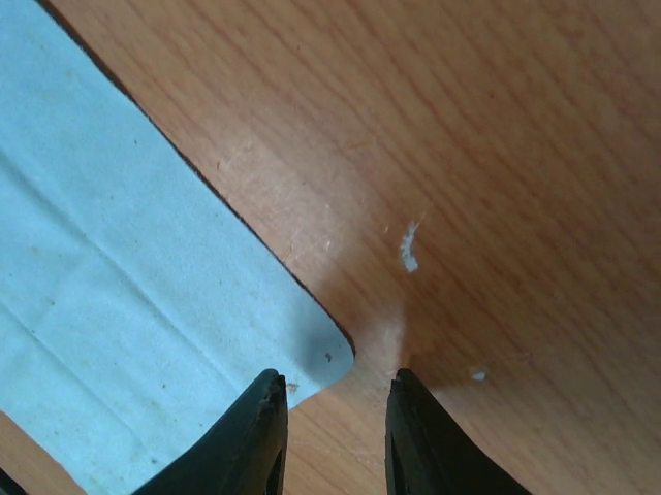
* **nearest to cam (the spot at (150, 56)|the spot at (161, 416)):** The spot at (150, 56)
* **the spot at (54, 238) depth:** 11 centimeters
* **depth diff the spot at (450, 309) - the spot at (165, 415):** -4 centimeters
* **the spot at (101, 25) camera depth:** 9 centimeters
